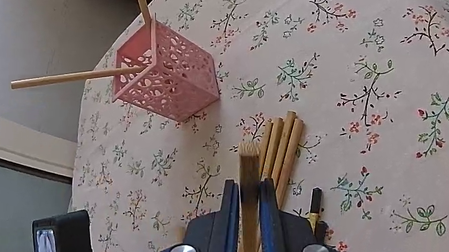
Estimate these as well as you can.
In the wrist camera's frame, what's the left/right, up/down and forward/back translation from the pink basket at 176,84 to the bamboo chopstick at 117,70?
Left by 7cm, then up by 2cm, then forward by 0cm.
is a 6.4cm opening between the fingers wide enough for the pink basket at 176,84? (Y/N)
N.
